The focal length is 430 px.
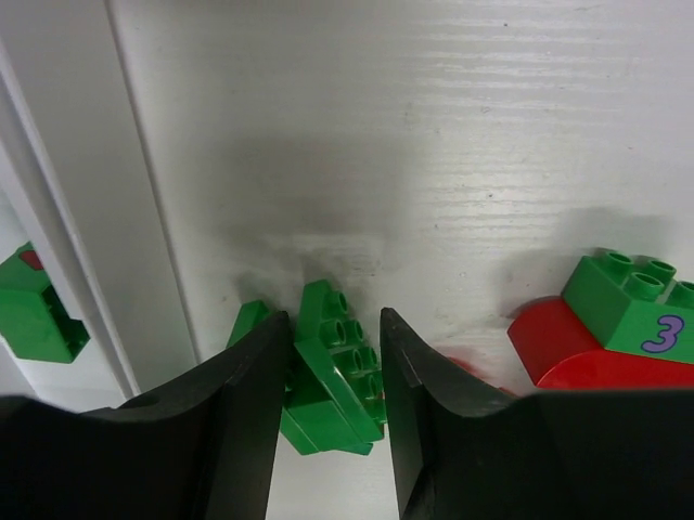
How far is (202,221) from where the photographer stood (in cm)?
15.3

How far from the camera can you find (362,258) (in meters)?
0.160

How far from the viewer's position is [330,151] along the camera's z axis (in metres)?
0.136

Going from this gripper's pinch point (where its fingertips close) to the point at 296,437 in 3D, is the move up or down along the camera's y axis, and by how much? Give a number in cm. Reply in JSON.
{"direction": "down", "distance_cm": 5.0}

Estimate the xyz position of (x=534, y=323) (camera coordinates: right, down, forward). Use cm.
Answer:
(6.9, 2.3, 16.0)

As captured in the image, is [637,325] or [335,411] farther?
[335,411]

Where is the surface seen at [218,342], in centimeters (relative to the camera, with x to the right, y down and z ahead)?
(-5.8, 3.5, 19.0)

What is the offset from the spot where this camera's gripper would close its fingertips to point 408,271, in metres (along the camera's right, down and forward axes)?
(0.028, -0.016, 0.014)

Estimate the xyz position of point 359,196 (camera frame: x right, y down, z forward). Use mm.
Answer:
(4, -23, 145)

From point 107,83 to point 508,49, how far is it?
11.1 centimetres

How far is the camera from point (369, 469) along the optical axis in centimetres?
25.0

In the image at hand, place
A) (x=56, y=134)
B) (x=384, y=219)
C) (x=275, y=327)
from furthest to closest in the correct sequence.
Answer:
(x=384, y=219), (x=275, y=327), (x=56, y=134)

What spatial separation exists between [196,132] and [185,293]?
0.068m

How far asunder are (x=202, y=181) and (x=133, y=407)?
9.1 centimetres

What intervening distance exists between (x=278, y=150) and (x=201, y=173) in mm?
28

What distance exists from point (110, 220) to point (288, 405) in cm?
8.8

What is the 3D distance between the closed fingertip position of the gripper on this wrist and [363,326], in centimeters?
3.4

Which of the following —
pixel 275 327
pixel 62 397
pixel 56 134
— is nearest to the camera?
pixel 56 134

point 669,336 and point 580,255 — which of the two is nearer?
point 669,336

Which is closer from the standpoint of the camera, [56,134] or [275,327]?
[56,134]

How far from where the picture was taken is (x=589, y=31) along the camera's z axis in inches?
4.49

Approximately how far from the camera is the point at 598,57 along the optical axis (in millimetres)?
118

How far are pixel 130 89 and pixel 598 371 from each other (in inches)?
6.76

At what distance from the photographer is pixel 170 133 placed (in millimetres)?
134

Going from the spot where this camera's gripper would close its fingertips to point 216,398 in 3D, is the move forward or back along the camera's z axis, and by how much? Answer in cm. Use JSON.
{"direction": "back", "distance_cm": 7.3}

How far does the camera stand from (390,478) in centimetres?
25.6

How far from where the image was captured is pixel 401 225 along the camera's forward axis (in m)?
0.151
